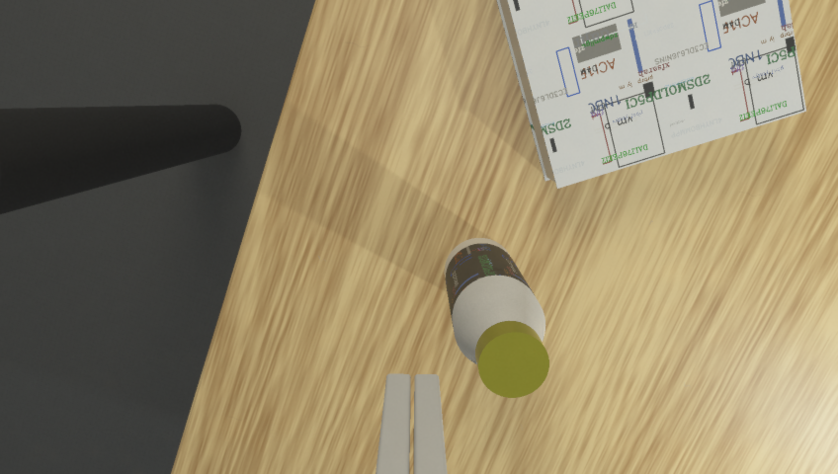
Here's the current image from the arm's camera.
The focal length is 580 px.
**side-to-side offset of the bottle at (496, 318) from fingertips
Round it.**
It comes to 4 centimeters to the right.

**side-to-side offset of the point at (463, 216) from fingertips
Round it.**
It comes to 3 centimeters to the right.

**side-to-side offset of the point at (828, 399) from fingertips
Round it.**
It comes to 29 centimeters to the right.

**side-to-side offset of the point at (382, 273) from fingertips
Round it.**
It comes to 2 centimeters to the left.

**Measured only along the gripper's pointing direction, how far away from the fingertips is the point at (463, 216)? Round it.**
About 22 centimeters along the axis.

